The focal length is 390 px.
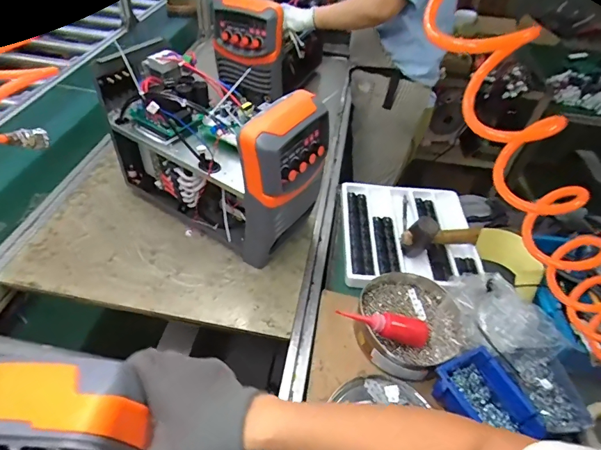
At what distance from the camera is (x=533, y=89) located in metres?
1.758

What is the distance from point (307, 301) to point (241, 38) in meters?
0.785

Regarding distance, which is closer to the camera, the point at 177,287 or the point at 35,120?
the point at 177,287

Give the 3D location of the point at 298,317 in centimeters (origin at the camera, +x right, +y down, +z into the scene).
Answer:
(-0.5, 18.6, 78.3)

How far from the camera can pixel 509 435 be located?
0.336m

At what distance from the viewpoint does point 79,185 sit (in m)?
1.015

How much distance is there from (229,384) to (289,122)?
1.445 feet

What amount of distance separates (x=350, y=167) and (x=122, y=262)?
2.927ft

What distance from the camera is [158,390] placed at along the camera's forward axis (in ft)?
1.136

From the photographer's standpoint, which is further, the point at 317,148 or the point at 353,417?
the point at 317,148

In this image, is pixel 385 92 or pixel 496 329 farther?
pixel 385 92

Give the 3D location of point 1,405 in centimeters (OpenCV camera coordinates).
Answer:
(-29.1, 17.6, 38.1)

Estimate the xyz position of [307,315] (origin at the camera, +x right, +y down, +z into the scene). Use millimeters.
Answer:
(13, 182, 787)

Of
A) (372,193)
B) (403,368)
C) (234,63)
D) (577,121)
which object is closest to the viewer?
(403,368)

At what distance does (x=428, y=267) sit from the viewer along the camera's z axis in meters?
0.848

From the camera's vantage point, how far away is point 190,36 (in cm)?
189.0

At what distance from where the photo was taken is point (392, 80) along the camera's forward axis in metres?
1.235

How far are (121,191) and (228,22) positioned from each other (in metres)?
0.572

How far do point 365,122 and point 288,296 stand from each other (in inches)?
26.77

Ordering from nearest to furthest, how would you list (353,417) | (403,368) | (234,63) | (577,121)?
1. (353,417)
2. (403,368)
3. (234,63)
4. (577,121)

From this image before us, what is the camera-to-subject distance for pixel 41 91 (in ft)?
4.228

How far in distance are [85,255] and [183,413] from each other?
0.636 m

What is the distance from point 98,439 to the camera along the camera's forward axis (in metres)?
0.288
